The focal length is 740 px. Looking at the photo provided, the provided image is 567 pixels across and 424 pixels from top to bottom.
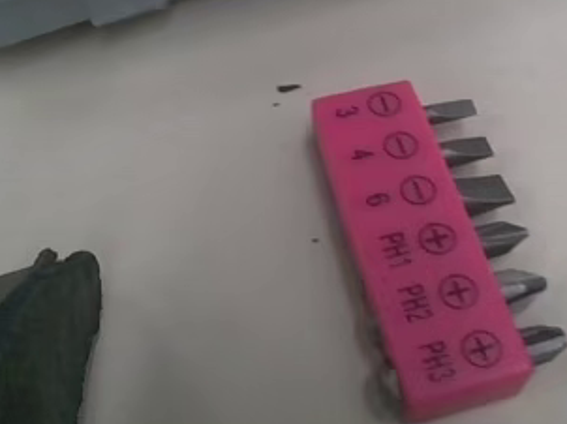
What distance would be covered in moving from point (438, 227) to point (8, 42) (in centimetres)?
7.3

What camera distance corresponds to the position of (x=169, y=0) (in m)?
0.122

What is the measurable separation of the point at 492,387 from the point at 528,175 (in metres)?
0.035

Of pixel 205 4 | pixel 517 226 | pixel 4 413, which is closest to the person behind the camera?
pixel 4 413

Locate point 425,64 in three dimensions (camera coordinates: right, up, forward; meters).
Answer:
(0.023, 0.024, 0.119)

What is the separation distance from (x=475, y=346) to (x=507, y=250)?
1.8cm

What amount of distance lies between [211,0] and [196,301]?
0.185ft

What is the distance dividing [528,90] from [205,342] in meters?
0.063

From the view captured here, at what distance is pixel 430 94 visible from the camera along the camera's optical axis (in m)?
0.116

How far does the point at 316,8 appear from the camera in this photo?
127 millimetres

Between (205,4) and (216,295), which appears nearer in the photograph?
(216,295)

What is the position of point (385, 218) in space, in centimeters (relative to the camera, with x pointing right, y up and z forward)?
(1.3, -0.1, 9.5)

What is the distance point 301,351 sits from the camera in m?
0.098

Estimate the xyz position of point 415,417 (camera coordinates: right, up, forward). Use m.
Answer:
(0.016, -0.025, 0.089)

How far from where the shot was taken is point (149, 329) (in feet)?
0.331

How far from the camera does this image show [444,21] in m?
0.123

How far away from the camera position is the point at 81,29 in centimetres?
12.8

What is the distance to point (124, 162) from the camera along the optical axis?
0.373 feet

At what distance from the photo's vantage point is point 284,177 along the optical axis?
0.110 meters

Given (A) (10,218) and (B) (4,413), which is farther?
(A) (10,218)

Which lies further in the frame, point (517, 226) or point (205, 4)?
point (205, 4)

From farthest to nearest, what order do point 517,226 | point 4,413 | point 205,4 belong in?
point 205,4, point 517,226, point 4,413
